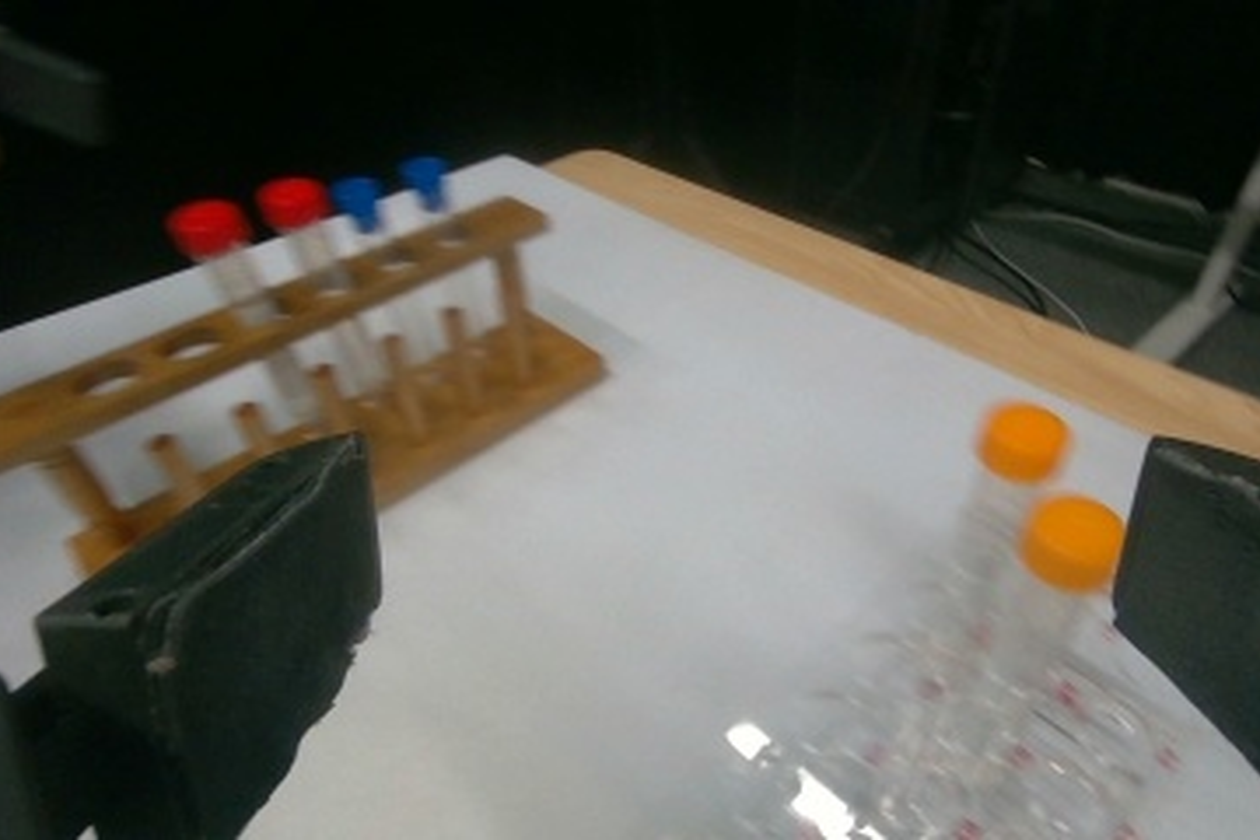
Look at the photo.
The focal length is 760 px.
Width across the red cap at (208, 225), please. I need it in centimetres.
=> 2.4 centimetres
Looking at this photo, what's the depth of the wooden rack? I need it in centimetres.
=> 37.6 centimetres
